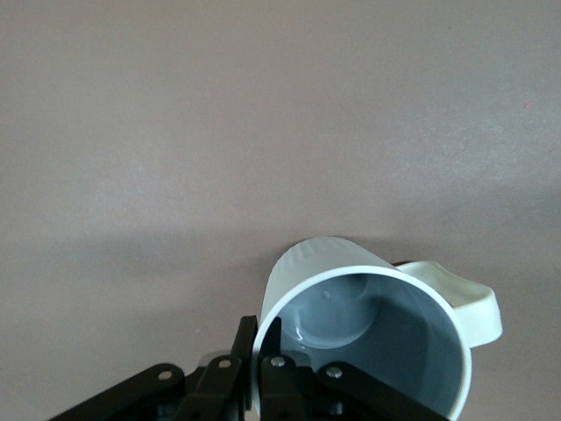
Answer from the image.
Looking at pixel x=299, y=403 and pixel x=13, y=63, the one further back is pixel x=13, y=63.
Seen from the camera, pixel x=151, y=405 lies at a depth of 10.0 cm.
In camera coordinates, pixel x=84, y=147 has a depth of 23.3 cm.
